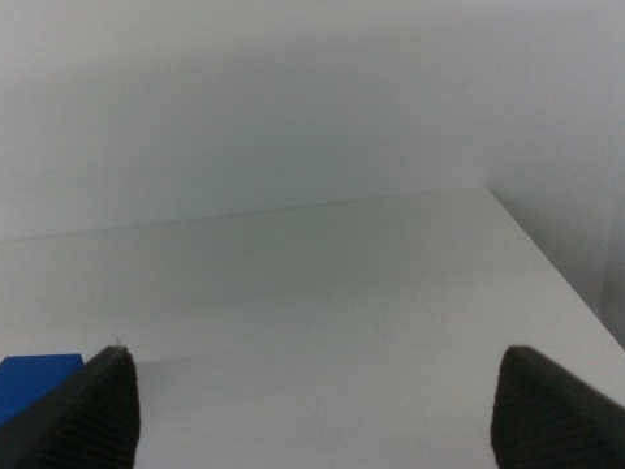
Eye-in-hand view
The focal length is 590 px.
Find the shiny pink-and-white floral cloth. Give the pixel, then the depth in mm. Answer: I don't see a shiny pink-and-white floral cloth.
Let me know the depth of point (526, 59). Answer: 597 mm
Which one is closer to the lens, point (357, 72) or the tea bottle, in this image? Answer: I don't see the tea bottle anywhere in the frame.
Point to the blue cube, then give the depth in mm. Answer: (18, 392), 330 mm
